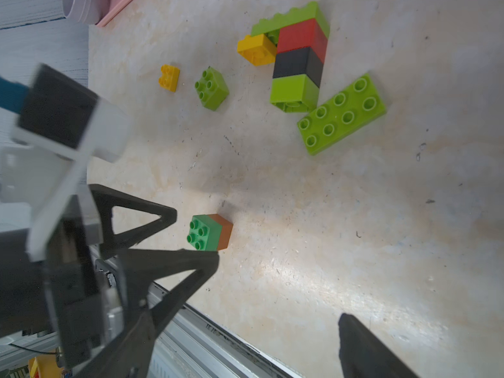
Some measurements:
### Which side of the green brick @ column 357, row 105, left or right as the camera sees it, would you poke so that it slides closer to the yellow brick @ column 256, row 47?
right

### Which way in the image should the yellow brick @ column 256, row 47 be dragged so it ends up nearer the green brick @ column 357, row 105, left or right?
right

